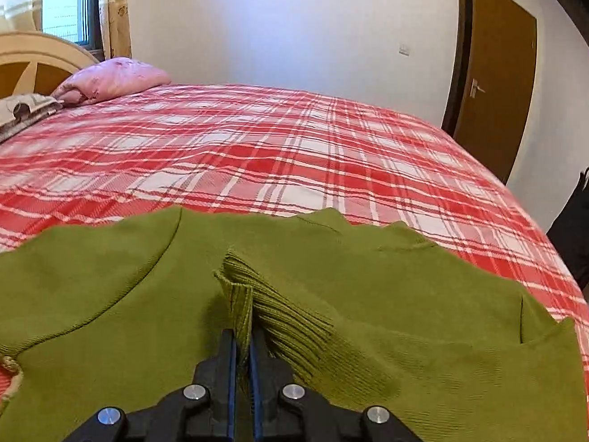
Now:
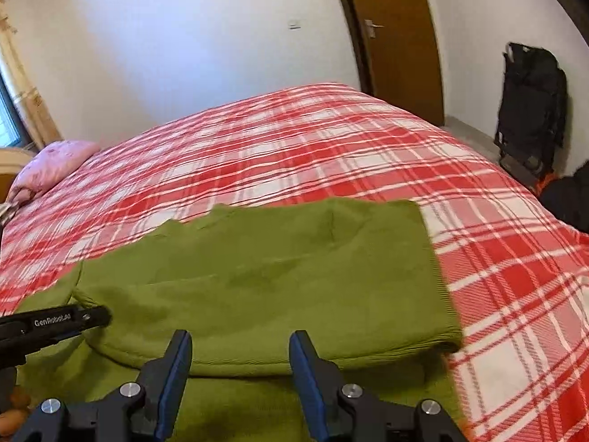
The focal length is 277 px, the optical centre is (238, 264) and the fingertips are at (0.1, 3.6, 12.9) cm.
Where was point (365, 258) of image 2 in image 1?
[561, 371]
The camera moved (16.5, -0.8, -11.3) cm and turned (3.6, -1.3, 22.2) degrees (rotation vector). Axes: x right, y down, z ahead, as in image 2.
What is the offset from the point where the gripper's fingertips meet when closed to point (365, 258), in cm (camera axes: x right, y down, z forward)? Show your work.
In image 1: (561, 371)
Lens distortion: too large to triangulate
Estimated depth ≈ 19.8 cm
Right of the camera ≈ 9.8 cm
Down from the camera ≈ -0.5 cm
From the fingertips = (right, down, depth) − fingertips = (9.8, -0.5, 19.8) − (0.1, 3.6, 12.9) = (9.7, -4.1, 6.9) cm
Between the fingers? no
